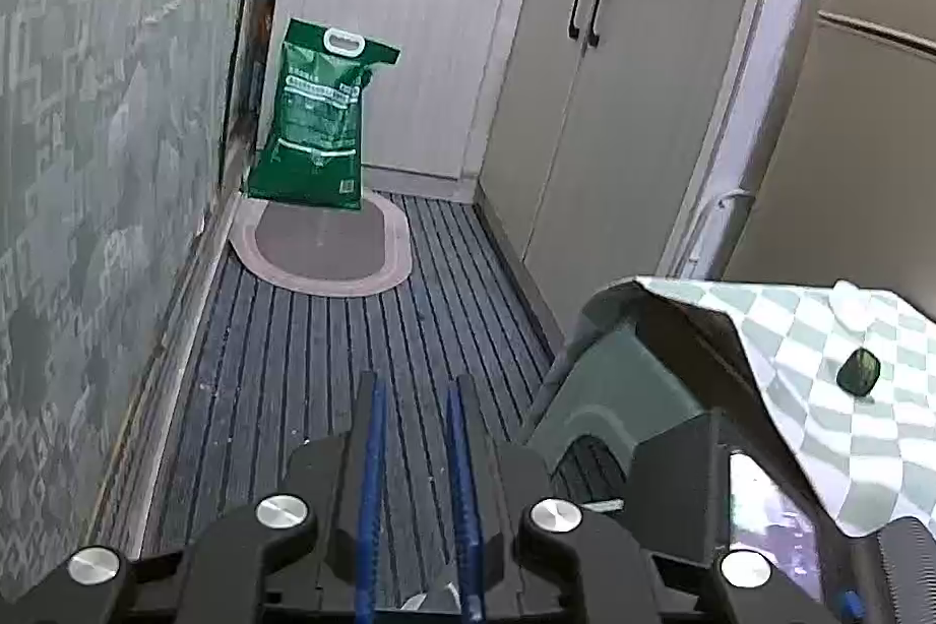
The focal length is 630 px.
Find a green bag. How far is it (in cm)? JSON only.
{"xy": [310, 160], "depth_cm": 142.0}
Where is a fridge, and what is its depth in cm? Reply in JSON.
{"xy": [915, 187], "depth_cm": 44.2}
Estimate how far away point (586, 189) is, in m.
1.027
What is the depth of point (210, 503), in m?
0.658
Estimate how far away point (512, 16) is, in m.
1.472
